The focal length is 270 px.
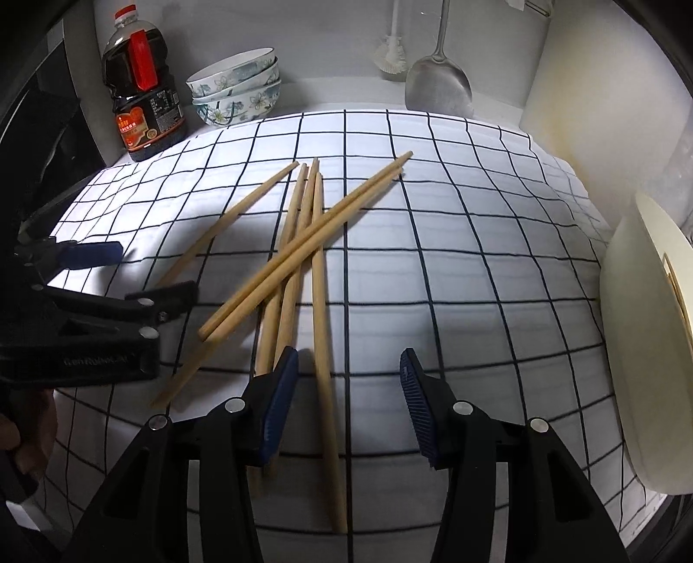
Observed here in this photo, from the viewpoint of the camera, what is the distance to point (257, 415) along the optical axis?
2.89 inches

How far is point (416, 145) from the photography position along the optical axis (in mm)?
237

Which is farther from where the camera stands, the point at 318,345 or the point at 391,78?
the point at 391,78

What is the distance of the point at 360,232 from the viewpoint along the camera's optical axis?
174 millimetres

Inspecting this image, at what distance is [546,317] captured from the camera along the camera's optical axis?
0.461 ft

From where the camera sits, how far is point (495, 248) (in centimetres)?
17.0

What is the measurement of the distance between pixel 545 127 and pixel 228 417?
0.516 meters

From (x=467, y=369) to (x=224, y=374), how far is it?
0.413 ft

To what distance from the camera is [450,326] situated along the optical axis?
13.8cm

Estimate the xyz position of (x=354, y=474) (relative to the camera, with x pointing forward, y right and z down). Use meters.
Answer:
(0.099, 0.003, 0.079)

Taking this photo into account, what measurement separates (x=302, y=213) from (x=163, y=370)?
0.138m

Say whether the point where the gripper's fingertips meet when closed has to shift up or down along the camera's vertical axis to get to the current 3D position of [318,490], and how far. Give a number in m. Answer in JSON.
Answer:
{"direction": "down", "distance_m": 0.050}

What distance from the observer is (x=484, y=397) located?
4.60 inches

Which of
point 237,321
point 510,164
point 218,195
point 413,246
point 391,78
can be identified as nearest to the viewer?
point 237,321

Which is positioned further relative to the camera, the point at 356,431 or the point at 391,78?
the point at 391,78

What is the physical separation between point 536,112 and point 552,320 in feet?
1.301

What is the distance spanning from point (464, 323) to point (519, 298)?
0.163ft

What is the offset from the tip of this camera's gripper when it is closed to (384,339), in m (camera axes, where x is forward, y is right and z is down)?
(0.005, 0.018, -0.014)

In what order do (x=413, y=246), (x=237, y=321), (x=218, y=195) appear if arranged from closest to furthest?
(x=237, y=321) → (x=413, y=246) → (x=218, y=195)

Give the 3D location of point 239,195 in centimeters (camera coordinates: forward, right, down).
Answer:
(19.7, -9.0, -8.3)

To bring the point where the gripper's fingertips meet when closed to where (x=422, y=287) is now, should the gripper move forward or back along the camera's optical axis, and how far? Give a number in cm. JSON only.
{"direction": "forward", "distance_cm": 2.2}

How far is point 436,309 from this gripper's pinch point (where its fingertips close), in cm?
5.9

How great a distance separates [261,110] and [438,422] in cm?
34.9

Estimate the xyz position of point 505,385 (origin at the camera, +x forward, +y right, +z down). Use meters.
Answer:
(0.119, 0.085, 0.048)

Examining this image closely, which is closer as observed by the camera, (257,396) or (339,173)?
(257,396)

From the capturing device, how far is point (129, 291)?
14.7 cm

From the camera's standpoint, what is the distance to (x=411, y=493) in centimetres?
9.3
